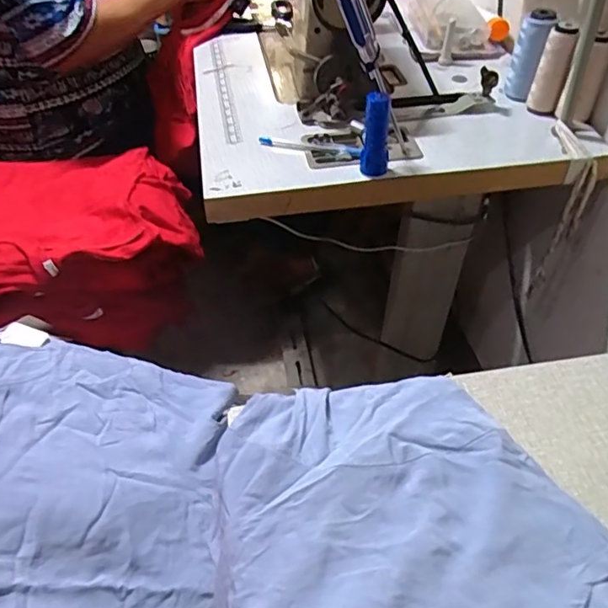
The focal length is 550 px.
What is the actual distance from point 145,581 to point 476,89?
0.743 meters

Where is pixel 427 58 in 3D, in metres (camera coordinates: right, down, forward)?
(0.199, -0.396, 0.874)

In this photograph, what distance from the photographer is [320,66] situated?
750 mm

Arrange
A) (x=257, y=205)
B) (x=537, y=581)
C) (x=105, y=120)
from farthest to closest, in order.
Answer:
1. (x=105, y=120)
2. (x=257, y=205)
3. (x=537, y=581)

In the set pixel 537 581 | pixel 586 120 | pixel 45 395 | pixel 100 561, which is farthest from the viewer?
pixel 586 120

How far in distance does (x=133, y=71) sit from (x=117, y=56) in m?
0.060

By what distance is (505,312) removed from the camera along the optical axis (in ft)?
3.685

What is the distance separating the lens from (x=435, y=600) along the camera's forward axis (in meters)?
0.335

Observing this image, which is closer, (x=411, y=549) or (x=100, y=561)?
(x=411, y=549)

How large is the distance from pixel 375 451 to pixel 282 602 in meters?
0.114

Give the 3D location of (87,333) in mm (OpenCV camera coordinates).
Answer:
(-330, 44, 833)

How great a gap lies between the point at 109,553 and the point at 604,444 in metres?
0.430

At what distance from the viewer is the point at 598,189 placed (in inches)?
30.04

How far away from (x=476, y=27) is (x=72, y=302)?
787 mm

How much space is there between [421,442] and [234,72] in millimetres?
700

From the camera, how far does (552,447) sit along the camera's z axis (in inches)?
16.24

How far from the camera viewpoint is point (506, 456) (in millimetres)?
389

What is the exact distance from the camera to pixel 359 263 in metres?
1.419

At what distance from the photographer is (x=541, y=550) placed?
353 mm

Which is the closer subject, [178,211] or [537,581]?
[537,581]

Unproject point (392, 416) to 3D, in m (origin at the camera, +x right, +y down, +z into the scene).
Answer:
(0.067, 0.085, 0.420)

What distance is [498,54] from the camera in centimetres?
92.2
